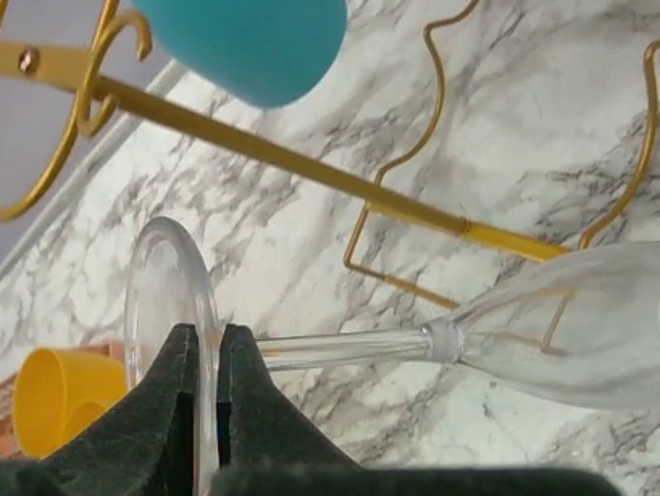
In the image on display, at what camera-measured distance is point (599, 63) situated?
45.3 centimetres

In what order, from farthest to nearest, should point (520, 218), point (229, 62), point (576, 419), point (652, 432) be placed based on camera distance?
point (520, 218), point (576, 419), point (652, 432), point (229, 62)

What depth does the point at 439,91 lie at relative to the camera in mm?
521

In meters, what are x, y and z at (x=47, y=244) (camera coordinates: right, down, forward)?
(-0.379, -0.004, 0.901)

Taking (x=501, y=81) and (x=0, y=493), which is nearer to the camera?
(x=0, y=493)

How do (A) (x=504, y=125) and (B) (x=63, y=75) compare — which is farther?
(A) (x=504, y=125)

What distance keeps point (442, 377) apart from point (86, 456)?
1.387ft

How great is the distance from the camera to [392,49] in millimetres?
565

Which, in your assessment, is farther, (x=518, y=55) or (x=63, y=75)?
(x=518, y=55)

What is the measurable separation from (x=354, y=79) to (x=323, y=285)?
0.171 m

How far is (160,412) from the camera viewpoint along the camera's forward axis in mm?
92

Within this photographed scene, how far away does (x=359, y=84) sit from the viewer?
0.580 m

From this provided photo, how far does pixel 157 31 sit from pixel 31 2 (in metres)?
0.438

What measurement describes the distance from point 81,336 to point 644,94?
24.85 inches

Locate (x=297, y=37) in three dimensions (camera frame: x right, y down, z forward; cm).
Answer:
(-1.7, -10.3, 34.6)

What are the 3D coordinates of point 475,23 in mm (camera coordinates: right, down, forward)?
(102, -161, 517)

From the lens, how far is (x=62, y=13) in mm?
679

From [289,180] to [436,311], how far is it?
19.1 centimetres

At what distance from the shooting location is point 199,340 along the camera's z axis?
0.131 m

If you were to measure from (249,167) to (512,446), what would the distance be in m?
0.342

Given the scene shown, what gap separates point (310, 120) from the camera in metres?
0.611

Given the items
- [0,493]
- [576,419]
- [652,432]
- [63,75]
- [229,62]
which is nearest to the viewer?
[0,493]

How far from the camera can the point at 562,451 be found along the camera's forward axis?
0.423 meters
